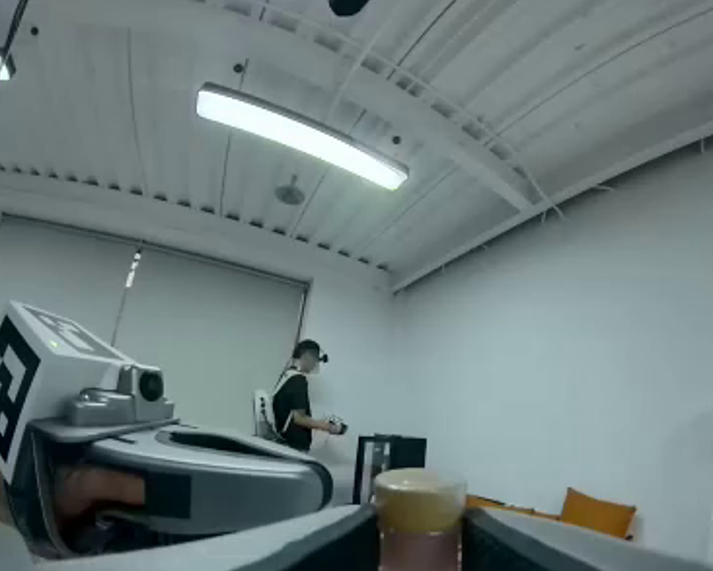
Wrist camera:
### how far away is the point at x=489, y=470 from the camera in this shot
The camera is 166.8 centimetres from the point at x=489, y=470.

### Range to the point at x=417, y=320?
I'd say 320.7 centimetres.

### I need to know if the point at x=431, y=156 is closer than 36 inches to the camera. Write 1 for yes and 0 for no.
0

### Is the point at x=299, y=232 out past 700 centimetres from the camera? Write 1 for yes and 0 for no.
0

